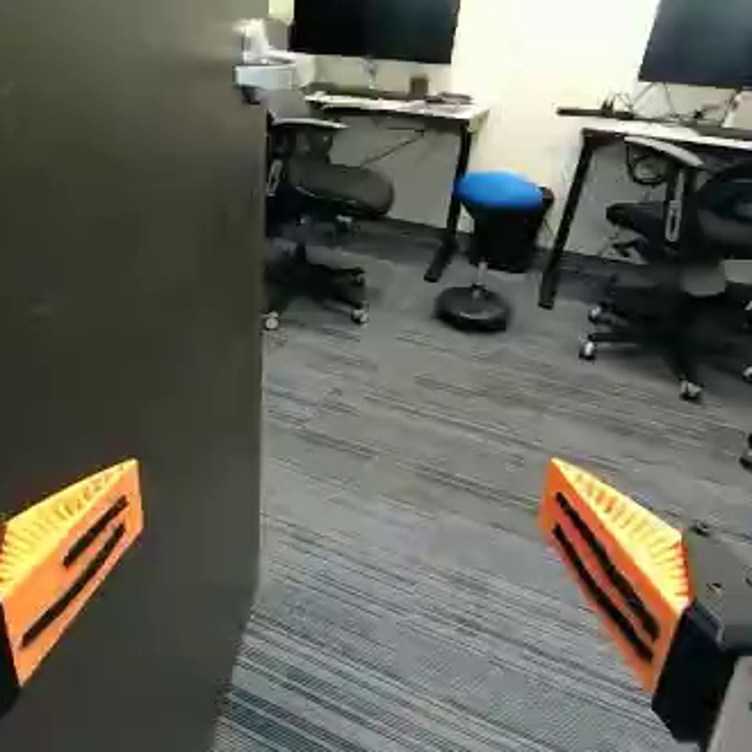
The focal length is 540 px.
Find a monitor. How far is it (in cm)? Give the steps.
Pixel: (354, 14)
Endpoints: (295, 8), (456, 21)
Span in pixels = sqrt((456 - 295)^2 + (21 - 8)^2) = 162 px
Real span: about 79.0 cm
Depth = focal length * real span / span in pixels = 540 * 79.0 / 162 = 263.3 cm
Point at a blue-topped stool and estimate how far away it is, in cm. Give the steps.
Pixel: (504, 203)
Endpoints: (479, 332), (509, 173)
Span in pixels = sqrt((509 - 479)^2 + (332 - 173)^2) = 162 px
Real span: about 62.2 cm
Depth = focal length * real span / span in pixels = 540 * 62.2 / 162 = 207.3 cm
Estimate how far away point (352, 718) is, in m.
0.960
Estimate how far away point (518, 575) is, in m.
1.240
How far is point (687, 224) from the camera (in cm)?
178.0
